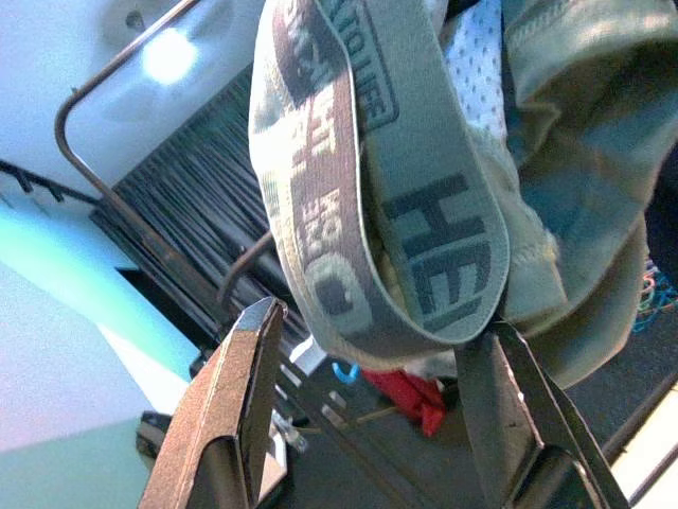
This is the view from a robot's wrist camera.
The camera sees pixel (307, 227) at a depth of 3.8 inches.
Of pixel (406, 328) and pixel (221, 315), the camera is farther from pixel (221, 315).
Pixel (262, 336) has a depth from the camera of 3.4 inches.
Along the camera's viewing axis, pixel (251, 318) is 3.6 inches out.
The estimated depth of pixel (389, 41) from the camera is 4.1 inches.
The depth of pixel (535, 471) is 2.7 inches.
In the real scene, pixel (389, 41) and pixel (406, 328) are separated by 2.7 inches, point to point.
